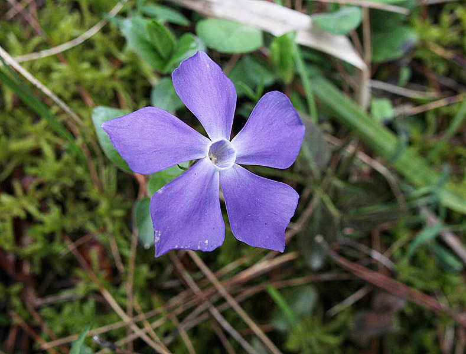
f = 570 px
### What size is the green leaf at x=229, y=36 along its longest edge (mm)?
13

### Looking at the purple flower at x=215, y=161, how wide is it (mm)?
30

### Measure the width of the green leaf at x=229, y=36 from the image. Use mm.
6

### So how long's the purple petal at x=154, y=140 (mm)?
15

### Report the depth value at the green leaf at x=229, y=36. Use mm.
112

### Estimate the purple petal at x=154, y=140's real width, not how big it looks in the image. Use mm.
9

